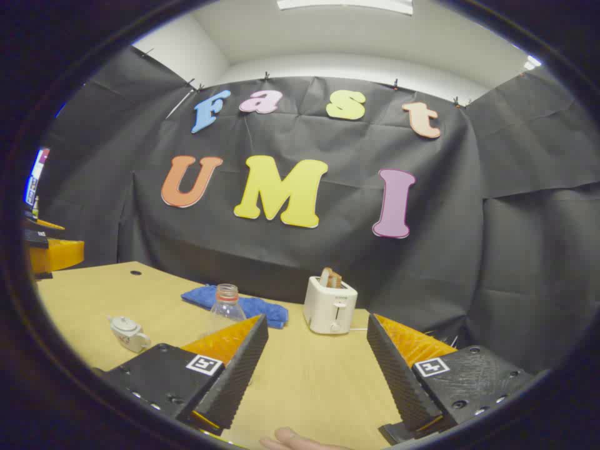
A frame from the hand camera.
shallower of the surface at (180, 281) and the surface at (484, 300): the surface at (484, 300)
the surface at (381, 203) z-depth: 29 in
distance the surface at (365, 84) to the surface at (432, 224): 41 in
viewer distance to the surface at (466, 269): 22 in
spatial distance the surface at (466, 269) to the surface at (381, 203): 19 in
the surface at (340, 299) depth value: 20 in
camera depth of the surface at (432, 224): 27 in
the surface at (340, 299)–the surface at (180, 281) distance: 28 in
